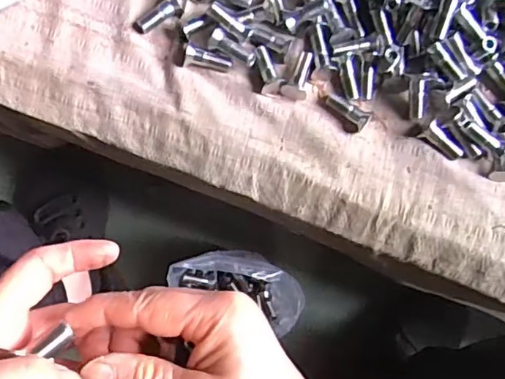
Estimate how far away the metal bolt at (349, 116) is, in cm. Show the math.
Opposite edges: (322, 98), (367, 122)
Physical size ≈ 3.8 cm
Apparent size = √((367 − 322)² + (122 − 98)²) = 51 px
Focal length ≈ 540 px
Distance from the camera = focal length × physical size / apparent size = 540 × 3.8 / 51 = 40.2 cm
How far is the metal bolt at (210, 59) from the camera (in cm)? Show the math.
Opposite edges: (184, 54), (232, 61)
Physical size ≈ 3.6 cm
Apparent size = √((232 − 184)² + (61 − 54)²) = 49 px
Distance from the camera = focal length × physical size / apparent size = 540 × 3.6 / 49 = 39.7 cm
